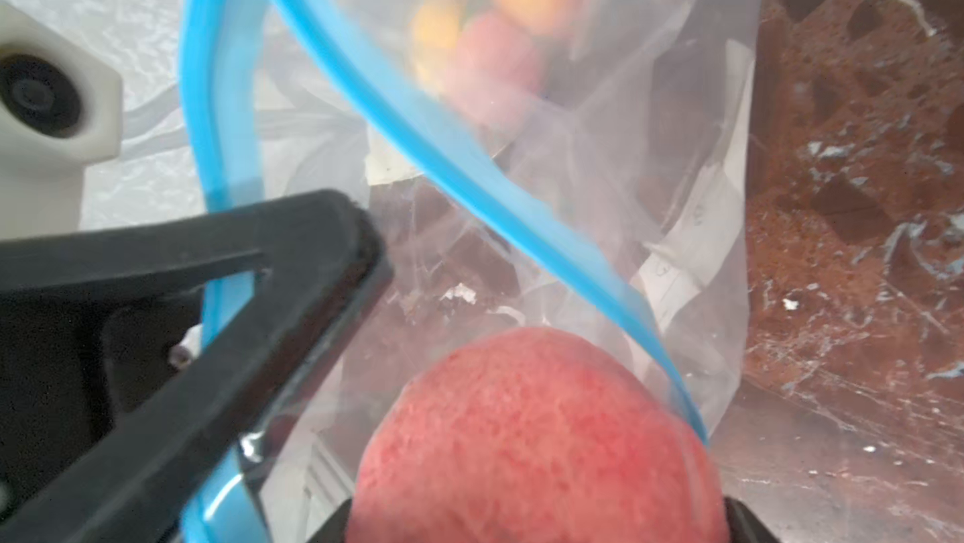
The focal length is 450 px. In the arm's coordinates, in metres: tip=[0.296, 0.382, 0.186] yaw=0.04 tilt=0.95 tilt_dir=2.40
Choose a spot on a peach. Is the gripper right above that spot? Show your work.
Peach: pixel (536, 497)
Spot straight below the gripper: (540, 518)
Error right in the image: about 0.016 m
Error up in the image: about 0.011 m
Image right, in the arm's axes = (cos(yaw), sin(yaw)) = (cos(0.04), sin(0.04)) = (0.999, 0.040)
Image up, in the arm's axes = (-sin(yaw), cos(yaw)) = (-0.040, 0.999)
Move = error right * image right + error up * image up = 0.016 * (0.999, 0.040) + 0.011 * (-0.040, 0.999) = (0.016, 0.012) m
Goal = tip + move = (0.296, 0.382) + (0.016, 0.012) = (0.312, 0.394) m
Distance to move = sqrt(0.016^2 + 0.012^2) = 0.02000 m
Lined up (within 0.02 m)? 0.02000 >= 0.02, so no
